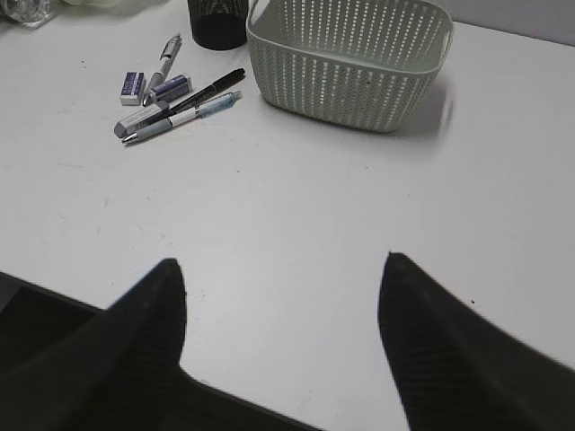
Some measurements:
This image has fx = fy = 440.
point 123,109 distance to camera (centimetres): 50.4
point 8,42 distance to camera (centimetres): 57.1
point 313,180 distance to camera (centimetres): 44.8
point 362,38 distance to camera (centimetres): 54.9
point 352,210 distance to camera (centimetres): 42.7
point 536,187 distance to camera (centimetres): 45.6
